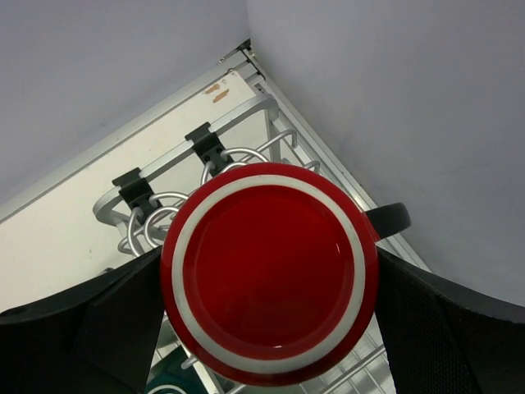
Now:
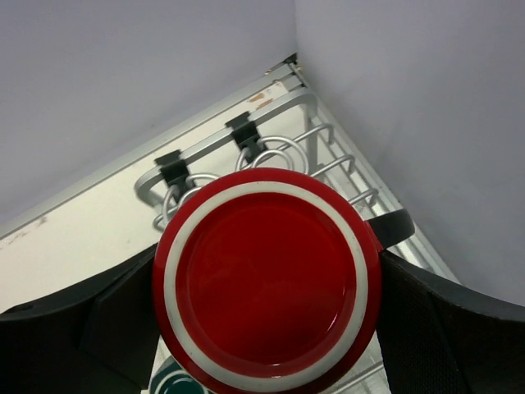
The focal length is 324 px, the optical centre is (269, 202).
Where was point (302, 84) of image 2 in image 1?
[258, 72]
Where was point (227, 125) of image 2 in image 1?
[187, 138]
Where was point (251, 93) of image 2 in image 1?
[206, 83]
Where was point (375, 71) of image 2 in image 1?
[331, 61]
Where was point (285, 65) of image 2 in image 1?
[239, 52]
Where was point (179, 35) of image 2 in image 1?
[122, 28]
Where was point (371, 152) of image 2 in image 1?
[331, 139]
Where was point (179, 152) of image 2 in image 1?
[138, 170]
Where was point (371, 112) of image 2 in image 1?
[329, 101]
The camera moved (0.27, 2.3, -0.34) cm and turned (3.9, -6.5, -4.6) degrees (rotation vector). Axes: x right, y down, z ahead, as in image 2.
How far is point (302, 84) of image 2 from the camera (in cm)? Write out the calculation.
Same point in image 1: (258, 72)
Lens distortion: small
Corrected for the turn = (258, 72) rotated by (-3.9, 6.5, 4.6) degrees = (304, 97)
Parallax in y = 97 - 84 = 13 px
Pixels from centre = 97 - 202 = -105 px
Depth = (focal length * move down - pixels from centre * move ahead) / parallax = (324 * 2.3 - (-105) * (-0.34)) / 13 = (745.2 - 35.7) / 13 = 709.5 / 13 = 54.6 cm
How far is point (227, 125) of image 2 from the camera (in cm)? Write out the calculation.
Same point in image 1: (187, 138)
Lens distortion: small
Corrected for the turn = (187, 138) rotated by (-3.9, 6.5, 4.6) degrees = (230, 157)
Parallax in y = 157 - 125 = 32 px
Pixels from centre = 157 - 202 = -45 px
Depth = (focal length * move down - pixels from centre * move ahead) / parallax = (324 * 2.3 - (-45) * (-0.34)) / 32 = (745.2 - 15.3) / 32 = 729.9 / 32 = 22.8 cm
